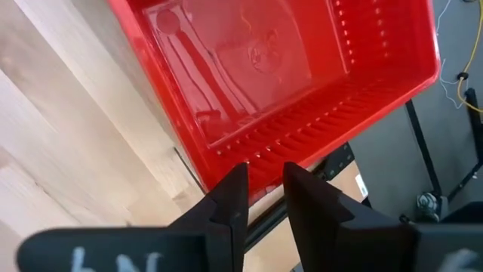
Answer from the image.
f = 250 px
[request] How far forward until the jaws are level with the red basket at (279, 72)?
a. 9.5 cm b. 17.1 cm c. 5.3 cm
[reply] a.
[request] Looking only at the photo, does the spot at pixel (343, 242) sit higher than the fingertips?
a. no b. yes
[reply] a.
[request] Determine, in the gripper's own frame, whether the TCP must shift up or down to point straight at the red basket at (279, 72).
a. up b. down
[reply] a.
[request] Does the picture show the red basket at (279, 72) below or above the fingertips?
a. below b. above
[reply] b.
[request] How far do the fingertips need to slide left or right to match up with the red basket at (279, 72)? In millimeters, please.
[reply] Right by 18 mm.
